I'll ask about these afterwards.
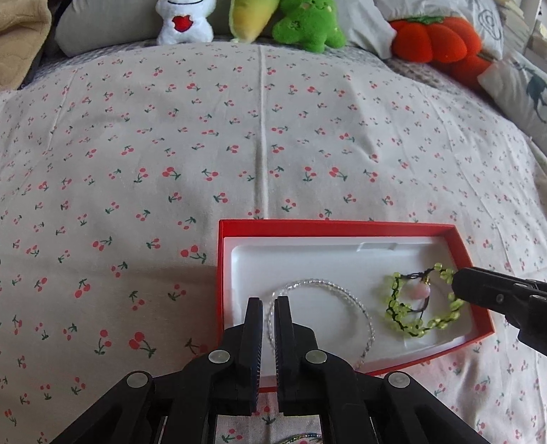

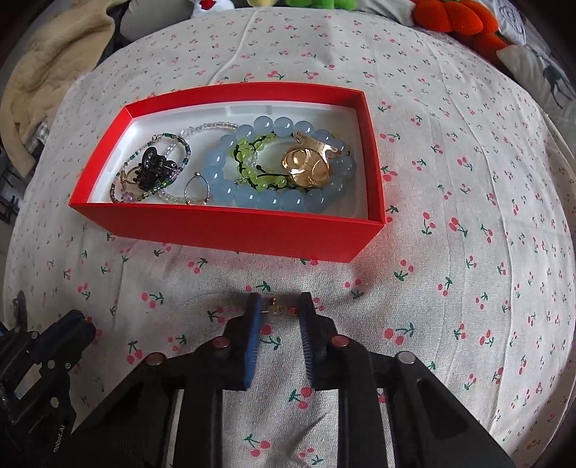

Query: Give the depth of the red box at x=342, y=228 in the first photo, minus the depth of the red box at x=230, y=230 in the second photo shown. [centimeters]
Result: 6.1
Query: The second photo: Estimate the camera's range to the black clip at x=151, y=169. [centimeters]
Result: 10.5
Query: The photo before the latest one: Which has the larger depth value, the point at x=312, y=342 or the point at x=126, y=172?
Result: point at x=126, y=172
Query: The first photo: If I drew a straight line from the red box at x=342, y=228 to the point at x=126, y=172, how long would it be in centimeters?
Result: 20.4
